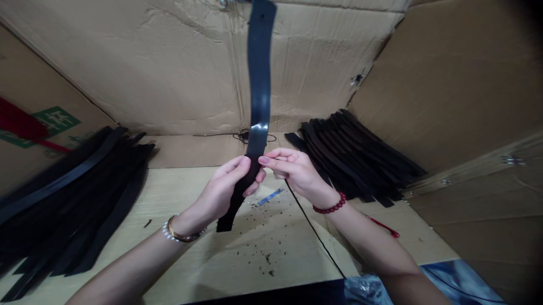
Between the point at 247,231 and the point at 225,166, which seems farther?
the point at 247,231

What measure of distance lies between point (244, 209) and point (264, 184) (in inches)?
4.17

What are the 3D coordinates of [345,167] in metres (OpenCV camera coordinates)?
(0.211, 0.054, 0.371)

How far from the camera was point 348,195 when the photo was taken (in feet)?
1.169

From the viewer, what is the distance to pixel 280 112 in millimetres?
525

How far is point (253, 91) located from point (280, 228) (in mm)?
361

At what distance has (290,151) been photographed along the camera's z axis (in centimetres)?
21.4

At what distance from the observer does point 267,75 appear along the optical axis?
155mm

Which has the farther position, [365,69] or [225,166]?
[365,69]

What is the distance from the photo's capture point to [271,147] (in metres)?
0.541

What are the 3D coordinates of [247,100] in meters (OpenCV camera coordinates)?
(-0.079, -0.249, 0.473)

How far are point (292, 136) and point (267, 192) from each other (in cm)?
34.4

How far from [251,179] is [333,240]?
27.4 cm

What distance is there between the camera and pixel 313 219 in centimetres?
32.1

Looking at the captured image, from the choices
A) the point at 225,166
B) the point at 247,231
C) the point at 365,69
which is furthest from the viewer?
the point at 365,69

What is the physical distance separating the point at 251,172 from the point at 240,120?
41.1 centimetres

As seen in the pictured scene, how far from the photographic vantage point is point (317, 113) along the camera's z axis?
56.7 centimetres

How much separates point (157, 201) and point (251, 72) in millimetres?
432

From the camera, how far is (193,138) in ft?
1.836

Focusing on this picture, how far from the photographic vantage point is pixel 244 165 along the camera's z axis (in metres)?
0.179

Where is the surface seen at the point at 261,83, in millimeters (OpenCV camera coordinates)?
(-10, -109, 156)

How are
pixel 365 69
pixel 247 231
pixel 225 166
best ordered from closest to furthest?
1. pixel 225 166
2. pixel 247 231
3. pixel 365 69
